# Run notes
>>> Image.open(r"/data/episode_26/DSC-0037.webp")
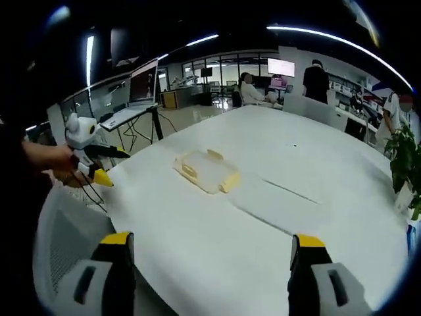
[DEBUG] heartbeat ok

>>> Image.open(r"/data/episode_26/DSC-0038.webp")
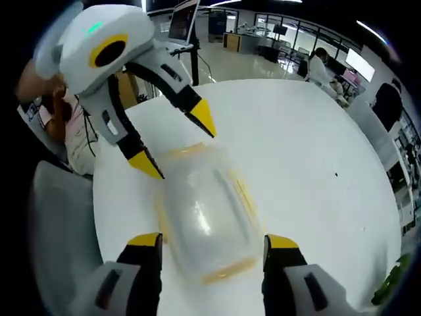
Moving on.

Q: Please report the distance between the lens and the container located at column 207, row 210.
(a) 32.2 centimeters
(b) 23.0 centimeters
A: b
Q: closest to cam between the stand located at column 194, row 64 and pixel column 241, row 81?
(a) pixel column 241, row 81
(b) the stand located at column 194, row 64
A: a
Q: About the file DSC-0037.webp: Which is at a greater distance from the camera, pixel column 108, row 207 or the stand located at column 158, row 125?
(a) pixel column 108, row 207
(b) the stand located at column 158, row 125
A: b
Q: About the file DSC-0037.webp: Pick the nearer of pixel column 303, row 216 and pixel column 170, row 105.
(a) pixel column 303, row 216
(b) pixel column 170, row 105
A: a
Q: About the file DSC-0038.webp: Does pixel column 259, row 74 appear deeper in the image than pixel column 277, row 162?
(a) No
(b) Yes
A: b
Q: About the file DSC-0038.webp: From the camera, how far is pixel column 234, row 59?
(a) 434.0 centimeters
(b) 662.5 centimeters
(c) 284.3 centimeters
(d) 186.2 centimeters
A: c
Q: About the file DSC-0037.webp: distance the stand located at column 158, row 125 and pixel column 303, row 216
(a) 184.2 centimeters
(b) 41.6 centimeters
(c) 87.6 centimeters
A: c
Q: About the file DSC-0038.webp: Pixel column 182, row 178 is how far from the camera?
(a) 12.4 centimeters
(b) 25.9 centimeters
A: b
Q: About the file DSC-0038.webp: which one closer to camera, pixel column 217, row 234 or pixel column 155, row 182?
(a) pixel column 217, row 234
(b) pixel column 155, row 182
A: a
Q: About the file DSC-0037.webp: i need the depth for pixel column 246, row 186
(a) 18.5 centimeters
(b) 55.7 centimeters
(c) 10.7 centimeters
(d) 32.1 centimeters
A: d
